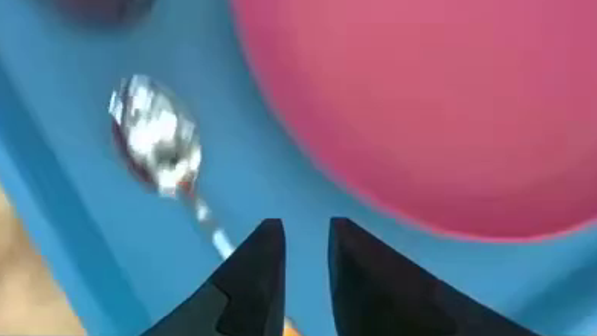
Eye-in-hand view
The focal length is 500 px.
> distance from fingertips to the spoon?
14.9 cm
